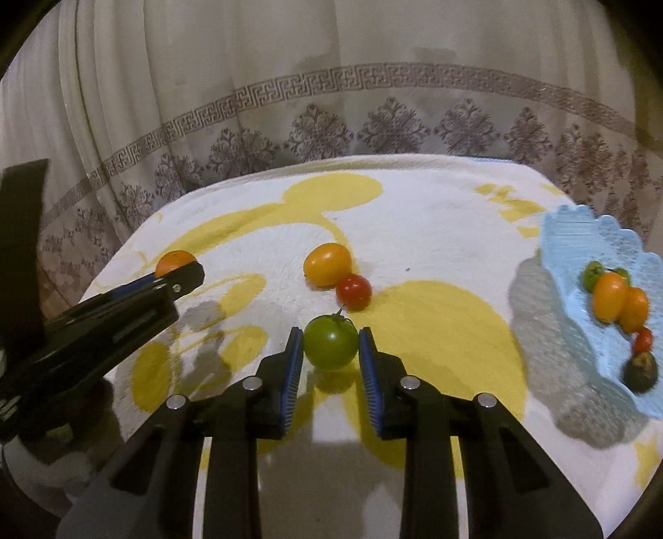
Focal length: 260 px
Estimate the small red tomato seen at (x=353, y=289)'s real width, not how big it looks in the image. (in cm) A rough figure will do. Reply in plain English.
About 3 cm, judging by the image.
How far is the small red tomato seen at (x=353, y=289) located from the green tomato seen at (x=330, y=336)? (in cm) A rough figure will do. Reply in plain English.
Around 8 cm.
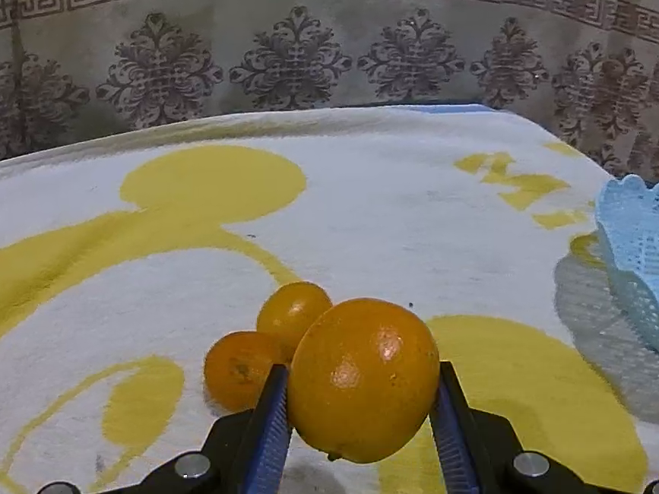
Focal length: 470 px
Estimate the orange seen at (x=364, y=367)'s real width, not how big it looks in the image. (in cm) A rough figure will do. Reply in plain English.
About 3 cm, judging by the image.
